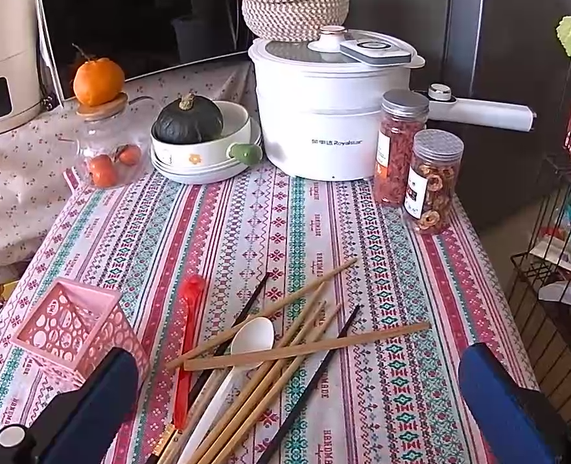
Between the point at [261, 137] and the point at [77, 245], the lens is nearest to the point at [77, 245].
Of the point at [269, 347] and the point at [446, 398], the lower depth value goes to the point at [446, 398].
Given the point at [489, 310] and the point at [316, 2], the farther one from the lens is the point at [316, 2].
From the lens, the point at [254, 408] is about 12.4 in away.
